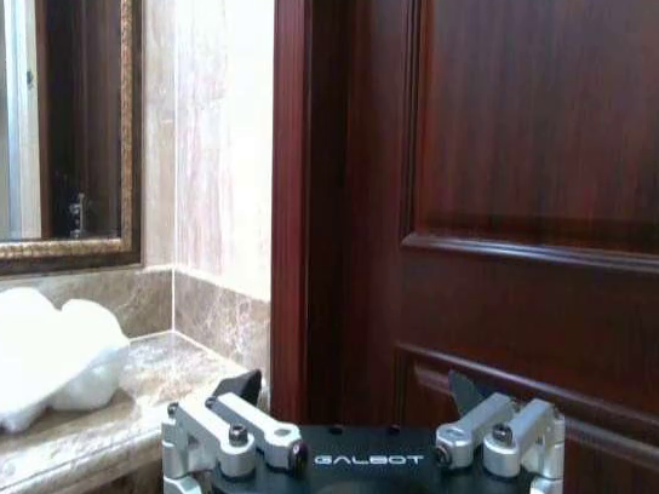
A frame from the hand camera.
> Looking at this photo, what's the depth of the towel located at (30, 361)? (Unit: inches)
Around 21.8 in.
> What's the range from the camera to point (142, 49)? (Unit: inches)
Looks like 35.2 in.
> How much distance separates the camera from point (130, 13)? (Unit: inches)
Somewhere near 33.8 in.
> When you look at this picture and think about how far things are from the camera, which would you say is nearer, point (404, 68) or point (619, 463)?
Point (619, 463) is nearer the lens.
> Please report the distance between the lens and point (612, 81). (Unit: inches)
Roughly 18.6 in.
